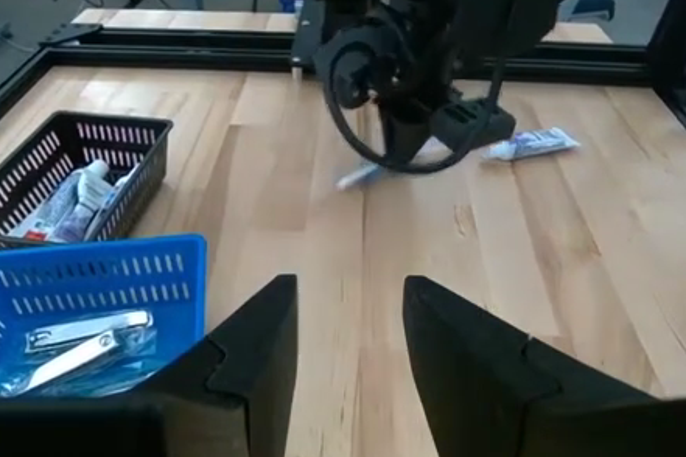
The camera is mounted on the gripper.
**Question:** How far is the black basket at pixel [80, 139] from the end of the gripper fingers?
**Answer:** 41.3 cm

**Question:** The blue bin at pixel [21, 289] is how far from the camera?
**Answer:** 32.8 cm

**Question:** Tell me whether the blue bin at pixel [21, 289] sits left of the fingers. (yes/no)
**Answer:** yes

